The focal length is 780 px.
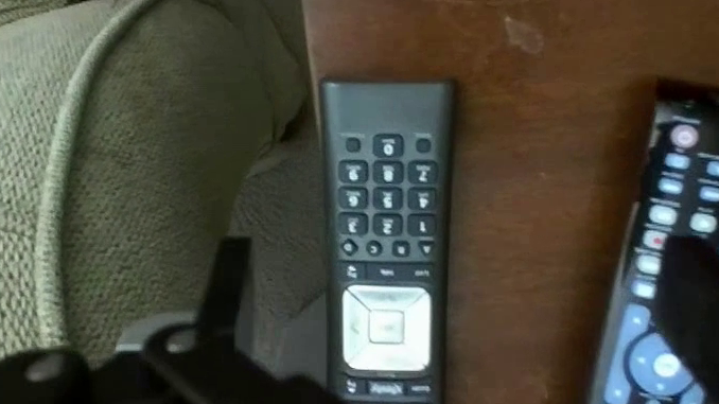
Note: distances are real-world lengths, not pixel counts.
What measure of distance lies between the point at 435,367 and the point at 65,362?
21.4 cm

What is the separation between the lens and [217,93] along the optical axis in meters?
0.47

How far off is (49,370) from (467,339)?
0.24 meters

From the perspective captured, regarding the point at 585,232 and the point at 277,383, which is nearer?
the point at 277,383

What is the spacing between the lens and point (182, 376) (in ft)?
0.35

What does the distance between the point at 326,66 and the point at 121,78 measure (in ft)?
0.35

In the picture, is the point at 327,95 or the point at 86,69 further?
the point at 86,69

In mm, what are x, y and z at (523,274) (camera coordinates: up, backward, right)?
(-29, -324, 66)

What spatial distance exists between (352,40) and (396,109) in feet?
0.12

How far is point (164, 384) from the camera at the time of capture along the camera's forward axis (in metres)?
0.11

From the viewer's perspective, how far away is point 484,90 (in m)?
0.31

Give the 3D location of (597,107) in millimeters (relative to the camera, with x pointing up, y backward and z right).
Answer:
(37, -308, 92)

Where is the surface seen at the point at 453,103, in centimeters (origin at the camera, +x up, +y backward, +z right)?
(3.7, -28.8, 3.4)

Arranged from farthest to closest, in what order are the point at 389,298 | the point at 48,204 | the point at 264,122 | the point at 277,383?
the point at 264,122 > the point at 389,298 > the point at 48,204 > the point at 277,383

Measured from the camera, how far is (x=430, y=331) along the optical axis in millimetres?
302

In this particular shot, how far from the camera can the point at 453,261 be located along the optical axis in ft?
1.06

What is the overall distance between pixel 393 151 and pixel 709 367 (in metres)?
0.16

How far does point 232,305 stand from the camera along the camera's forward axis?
0.13 m

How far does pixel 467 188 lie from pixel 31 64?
0.20 metres

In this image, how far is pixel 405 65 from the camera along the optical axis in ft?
1.00

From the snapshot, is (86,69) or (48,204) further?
(86,69)

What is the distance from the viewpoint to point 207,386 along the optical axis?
105 millimetres

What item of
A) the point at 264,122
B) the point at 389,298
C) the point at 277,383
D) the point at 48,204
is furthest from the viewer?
the point at 264,122
